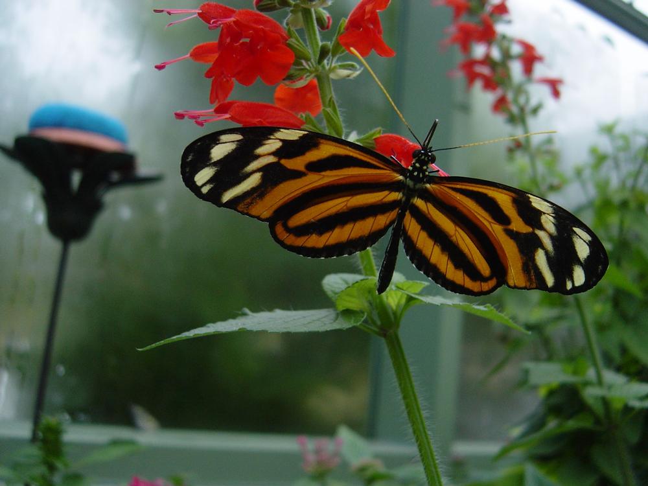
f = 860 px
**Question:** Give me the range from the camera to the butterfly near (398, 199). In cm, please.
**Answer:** 15.6

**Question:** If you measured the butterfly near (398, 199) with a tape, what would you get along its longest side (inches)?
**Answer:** 3.0

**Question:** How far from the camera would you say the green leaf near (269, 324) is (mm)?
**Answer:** 139

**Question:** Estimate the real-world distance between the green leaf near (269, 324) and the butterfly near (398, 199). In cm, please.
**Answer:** 3.5

